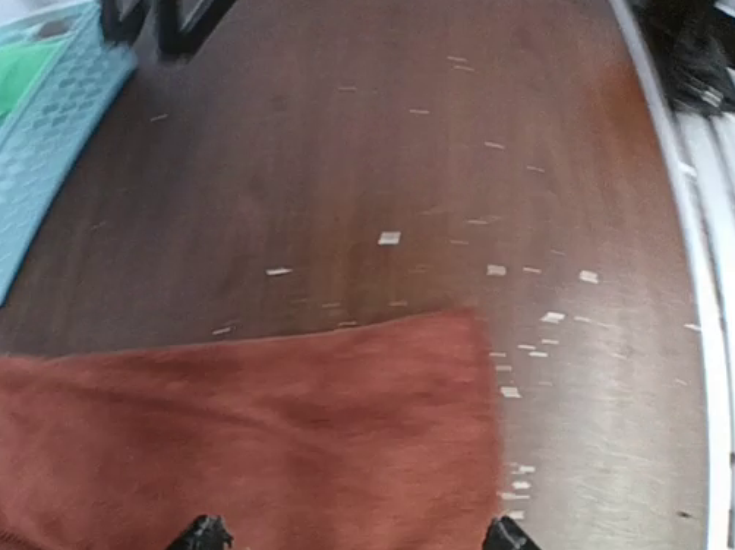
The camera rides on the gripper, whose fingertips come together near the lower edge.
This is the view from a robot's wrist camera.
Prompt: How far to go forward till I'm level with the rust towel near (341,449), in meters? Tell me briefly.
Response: 0.117 m along the approach axis.

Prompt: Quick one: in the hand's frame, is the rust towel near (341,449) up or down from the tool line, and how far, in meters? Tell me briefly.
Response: Move 0.081 m down.

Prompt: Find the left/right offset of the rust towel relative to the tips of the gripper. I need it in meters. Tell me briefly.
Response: I'd say 0.004 m to the left.

